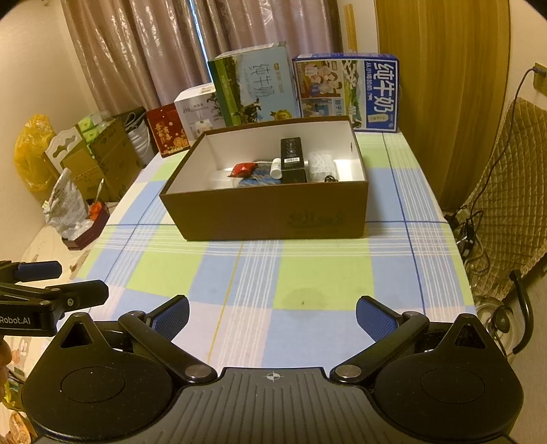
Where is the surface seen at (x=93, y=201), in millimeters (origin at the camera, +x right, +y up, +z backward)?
(-982, 183, -1139)

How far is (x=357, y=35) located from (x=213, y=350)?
1037mm

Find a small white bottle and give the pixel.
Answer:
(275,167)

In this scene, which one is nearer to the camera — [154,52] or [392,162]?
[392,162]

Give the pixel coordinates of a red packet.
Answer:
[242,169]

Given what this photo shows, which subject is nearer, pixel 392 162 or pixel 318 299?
pixel 318 299

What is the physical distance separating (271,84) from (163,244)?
18.78 inches

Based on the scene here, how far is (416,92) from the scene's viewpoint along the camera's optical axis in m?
0.600

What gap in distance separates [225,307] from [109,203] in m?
1.203

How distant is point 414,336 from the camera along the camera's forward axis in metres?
0.069

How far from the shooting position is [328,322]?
1.095 ft

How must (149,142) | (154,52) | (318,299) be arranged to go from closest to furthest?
1. (318,299)
2. (154,52)
3. (149,142)

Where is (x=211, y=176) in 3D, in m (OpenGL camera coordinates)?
(-0.147, 0.141, -0.586)

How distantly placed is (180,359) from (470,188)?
1.162 metres

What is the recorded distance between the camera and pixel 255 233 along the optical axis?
1.467 ft

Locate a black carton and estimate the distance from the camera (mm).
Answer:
(292, 158), 475 mm

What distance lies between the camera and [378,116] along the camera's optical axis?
619mm

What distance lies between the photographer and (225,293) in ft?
1.298

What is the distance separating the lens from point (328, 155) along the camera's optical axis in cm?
56.3

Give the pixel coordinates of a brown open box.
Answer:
[273,215]

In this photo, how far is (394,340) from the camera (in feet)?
0.222
